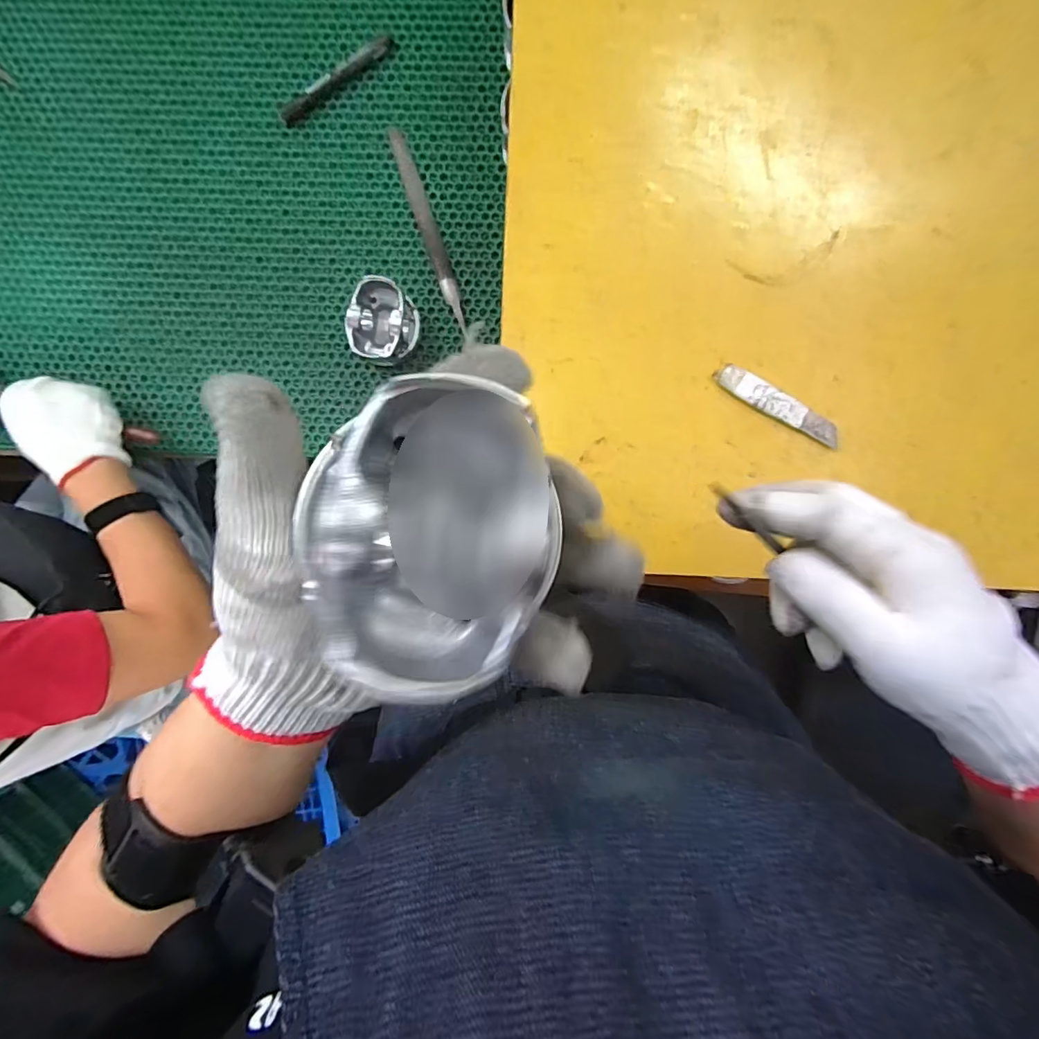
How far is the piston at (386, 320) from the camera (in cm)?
56.6
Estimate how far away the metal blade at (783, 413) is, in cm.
42.4
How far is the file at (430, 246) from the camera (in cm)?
57.2
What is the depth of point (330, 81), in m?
0.55
